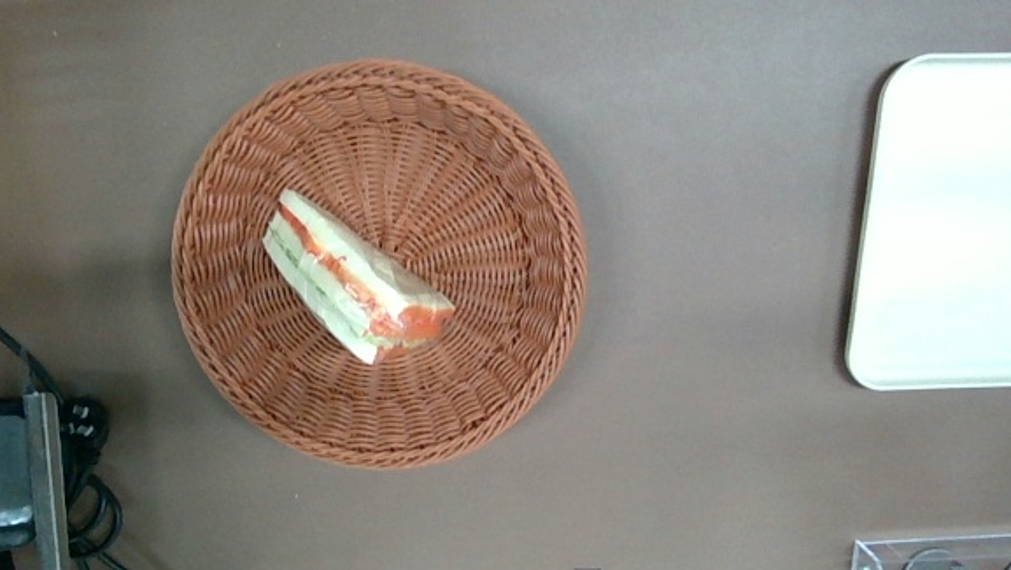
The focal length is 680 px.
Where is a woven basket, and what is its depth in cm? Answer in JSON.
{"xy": [407, 151], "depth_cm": 50.1}
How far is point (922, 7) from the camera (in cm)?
50.5
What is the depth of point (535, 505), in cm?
59.4
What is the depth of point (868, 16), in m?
0.51
